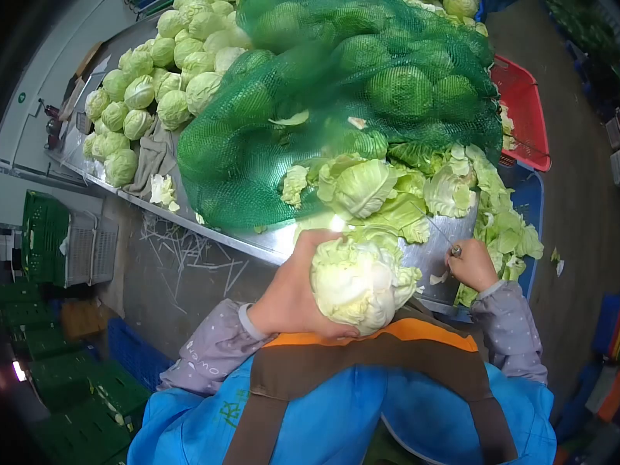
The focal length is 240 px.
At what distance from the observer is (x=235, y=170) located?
0.44 metres

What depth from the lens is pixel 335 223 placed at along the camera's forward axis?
1.654 ft

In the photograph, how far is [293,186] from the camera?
1.646ft

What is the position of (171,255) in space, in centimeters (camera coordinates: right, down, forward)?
(-101.4, 17.3, 151.7)

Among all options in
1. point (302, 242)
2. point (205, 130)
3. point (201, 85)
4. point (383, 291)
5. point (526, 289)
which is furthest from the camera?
point (526, 289)

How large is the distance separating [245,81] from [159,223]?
151.3 centimetres

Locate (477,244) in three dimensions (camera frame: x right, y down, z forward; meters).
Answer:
(0.263, 0.020, 0.309)

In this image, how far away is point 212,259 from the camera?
145.9 cm

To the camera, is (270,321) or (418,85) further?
(418,85)

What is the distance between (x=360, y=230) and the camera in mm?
485

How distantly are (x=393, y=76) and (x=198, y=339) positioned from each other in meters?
0.54

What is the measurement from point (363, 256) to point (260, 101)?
1.379 ft

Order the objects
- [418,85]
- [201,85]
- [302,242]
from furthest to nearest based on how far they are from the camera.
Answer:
1. [201,85]
2. [418,85]
3. [302,242]

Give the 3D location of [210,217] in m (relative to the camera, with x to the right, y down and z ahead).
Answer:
(-0.225, -0.032, 0.502)

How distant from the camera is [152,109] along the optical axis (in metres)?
0.62

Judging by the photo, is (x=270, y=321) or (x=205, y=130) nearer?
(x=270, y=321)

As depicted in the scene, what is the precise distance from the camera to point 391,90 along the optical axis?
1.283 ft

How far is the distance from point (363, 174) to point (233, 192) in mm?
257

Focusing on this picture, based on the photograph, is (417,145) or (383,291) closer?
(383,291)

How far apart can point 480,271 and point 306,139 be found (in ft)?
1.46

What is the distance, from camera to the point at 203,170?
0.43 m

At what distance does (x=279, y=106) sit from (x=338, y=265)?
0.42 m

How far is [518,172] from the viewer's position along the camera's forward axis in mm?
685
